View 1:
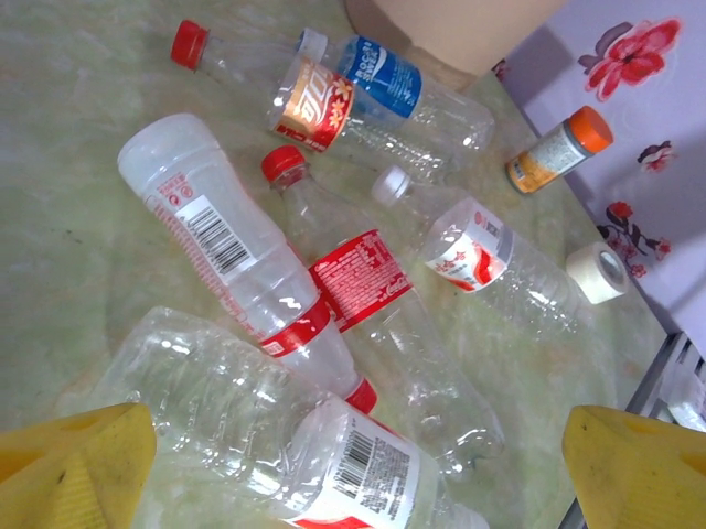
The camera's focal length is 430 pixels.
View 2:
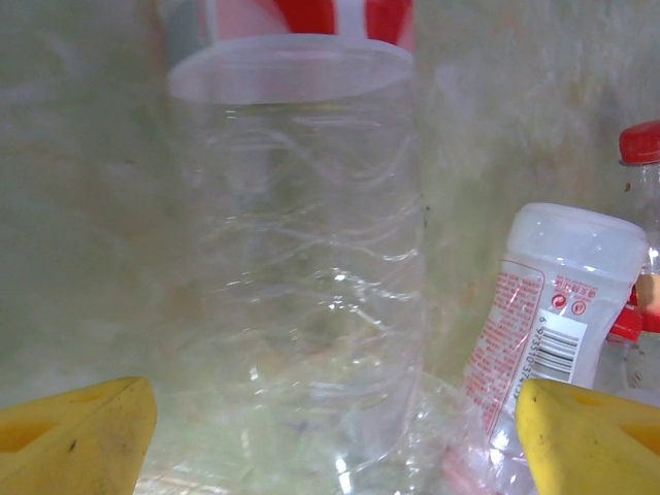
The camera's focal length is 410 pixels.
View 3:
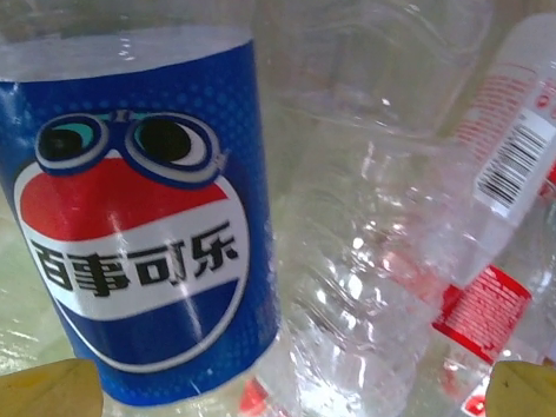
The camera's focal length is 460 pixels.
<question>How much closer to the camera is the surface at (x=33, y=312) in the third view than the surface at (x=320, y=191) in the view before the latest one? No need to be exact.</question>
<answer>2 cm</answer>
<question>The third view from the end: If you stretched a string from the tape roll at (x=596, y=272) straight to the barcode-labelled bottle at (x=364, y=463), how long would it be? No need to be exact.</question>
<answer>39 cm</answer>
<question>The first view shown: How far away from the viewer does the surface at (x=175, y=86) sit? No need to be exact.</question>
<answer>32 cm</answer>
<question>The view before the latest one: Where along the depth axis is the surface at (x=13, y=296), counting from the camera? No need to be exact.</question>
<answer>11 cm</answer>
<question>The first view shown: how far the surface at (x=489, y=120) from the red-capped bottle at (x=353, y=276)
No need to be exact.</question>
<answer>27 cm</answer>
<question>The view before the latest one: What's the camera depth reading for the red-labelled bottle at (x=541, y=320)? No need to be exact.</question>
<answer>17 cm</answer>
